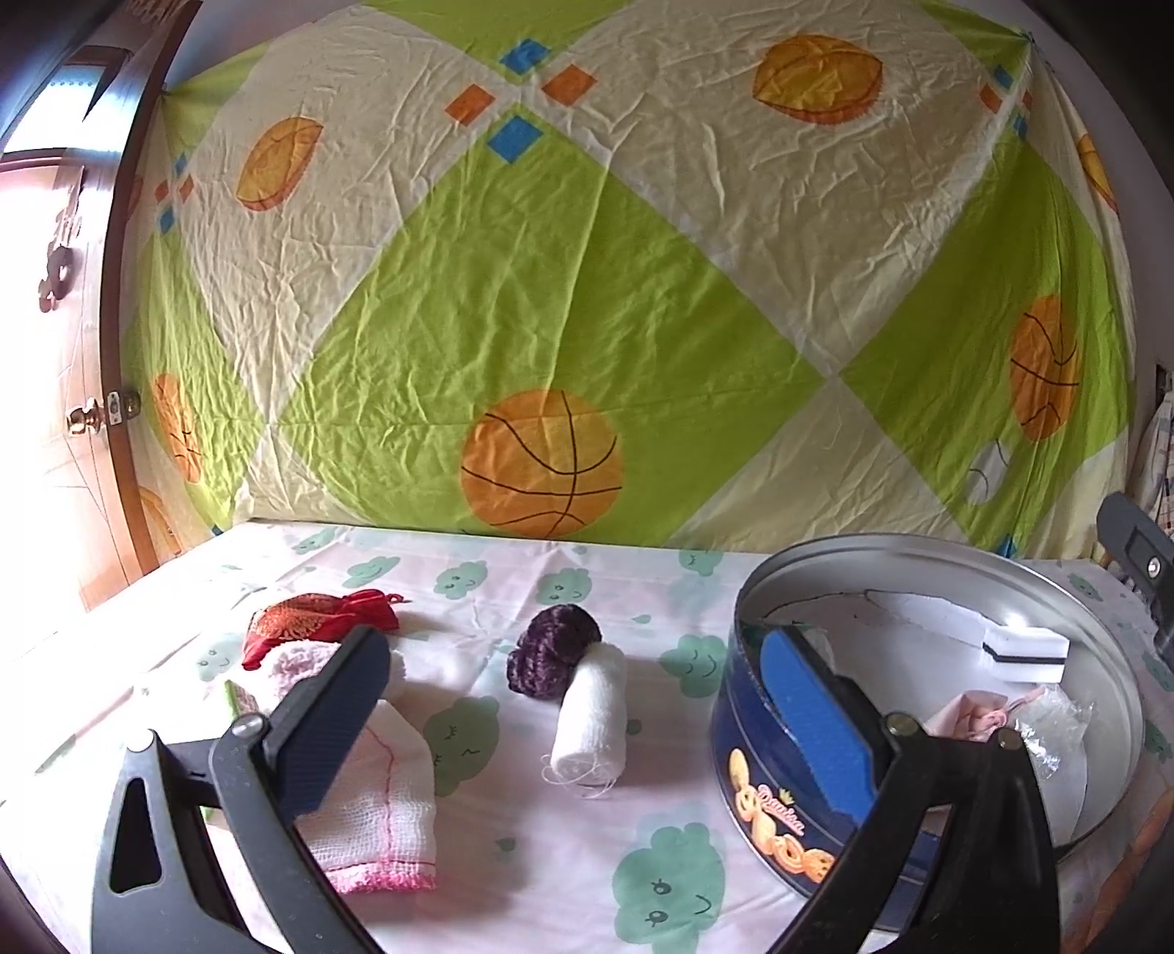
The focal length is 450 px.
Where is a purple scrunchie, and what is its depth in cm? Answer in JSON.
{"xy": [540, 671], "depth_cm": 21.9}
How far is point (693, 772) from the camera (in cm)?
18.3
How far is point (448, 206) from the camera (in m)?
0.313
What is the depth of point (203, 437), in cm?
45.2
